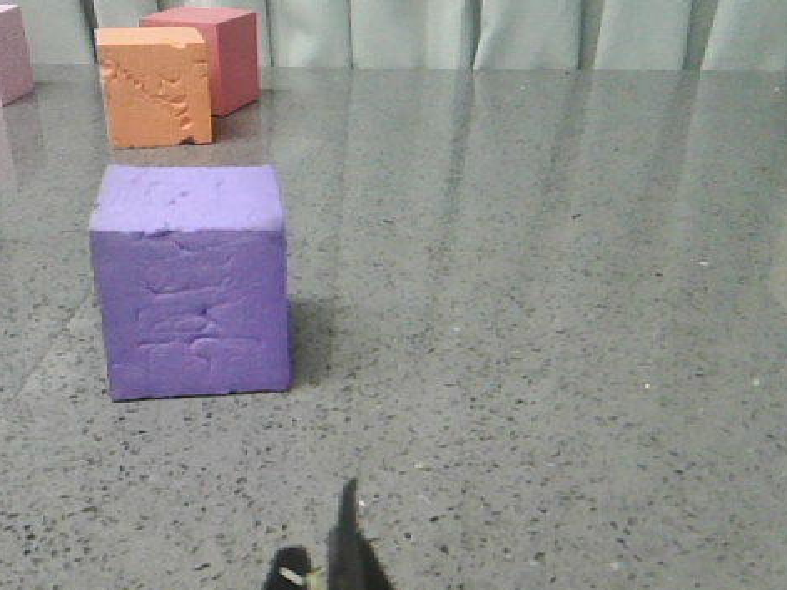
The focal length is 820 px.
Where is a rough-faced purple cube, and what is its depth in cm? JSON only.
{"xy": [191, 278], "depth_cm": 25.0}
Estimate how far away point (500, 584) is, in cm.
20.1
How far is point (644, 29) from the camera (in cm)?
68.4
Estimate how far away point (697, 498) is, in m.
0.228
